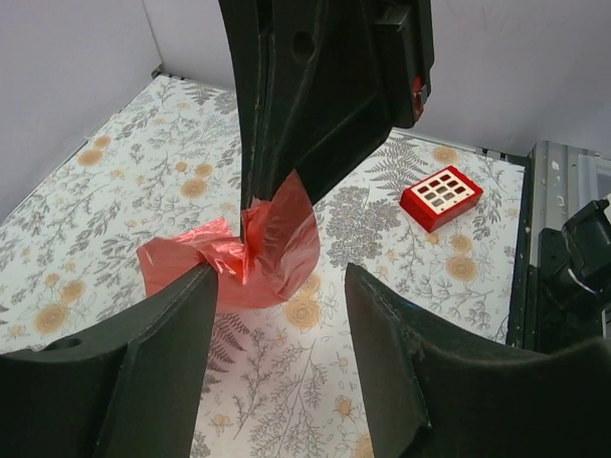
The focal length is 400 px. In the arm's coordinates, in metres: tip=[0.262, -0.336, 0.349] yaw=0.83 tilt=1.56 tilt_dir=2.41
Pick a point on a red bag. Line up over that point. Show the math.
Red bag: at (262, 270)
Going straight down, the gripper lands at: (289, 443)
Offset right in the image ≈ -0.007 m
Offset up in the image ≈ 0.006 m
Image right, in the arm's axes = (cos(yaw), sin(yaw)) = (cos(0.83), sin(0.83)) = (0.675, 0.738)
Image up, in the arm's axes = (-sin(yaw), cos(yaw)) = (-0.738, 0.675)
Move = offset right * image right + offset up * image up = -0.007 * (0.675, 0.738) + 0.006 * (-0.738, 0.675) = (-0.009, -0.001) m
New position = tip + move = (0.262, -0.336) + (-0.009, -0.001) = (0.253, -0.337) m
Distance to move = sqrt((-0.009)^2 + (-0.001)^2) = 0.009 m
Lined up already (within 0.02 m)? 0.009 < 0.02, so yes
